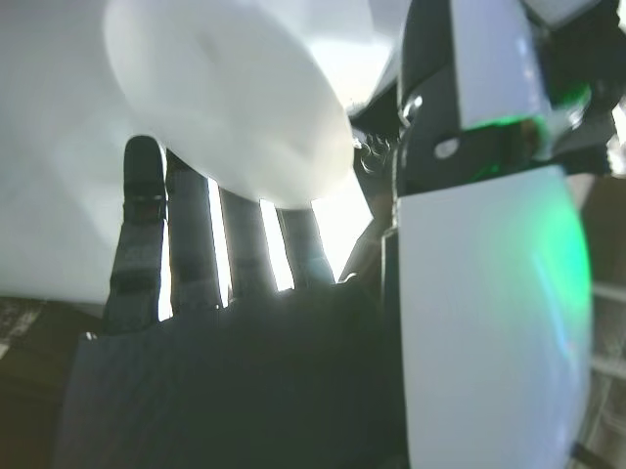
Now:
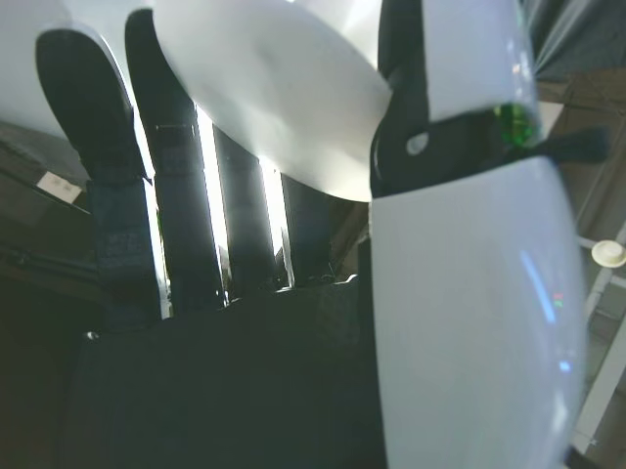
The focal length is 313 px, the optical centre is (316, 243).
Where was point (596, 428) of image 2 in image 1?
out of view
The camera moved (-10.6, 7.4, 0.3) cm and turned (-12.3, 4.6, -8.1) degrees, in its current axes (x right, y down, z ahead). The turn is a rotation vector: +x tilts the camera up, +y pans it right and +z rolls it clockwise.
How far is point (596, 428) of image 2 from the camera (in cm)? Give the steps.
In image 1: out of view, so can't triangulate
Depth ≈ 217.6 cm
